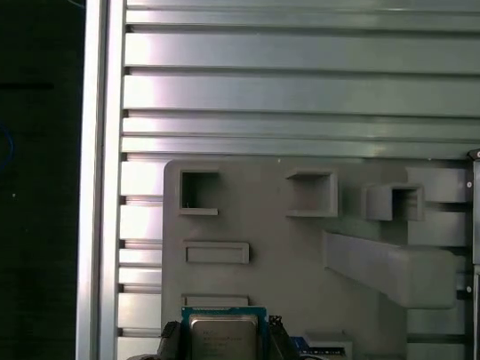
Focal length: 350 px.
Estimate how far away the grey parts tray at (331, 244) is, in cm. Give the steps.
Physical size ≈ 15.1 cm
Edge pixels: (311, 330), (316, 160)
Size in the image = sqrt((316 - 311)^2 + (330 - 160)^2) = 170 px
Distance = focal length * physical size / size in the image = 350 * 15.1 / 170 = 31.1 cm
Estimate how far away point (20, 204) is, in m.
1.184
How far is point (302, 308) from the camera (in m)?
0.309
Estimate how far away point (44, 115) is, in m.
1.193
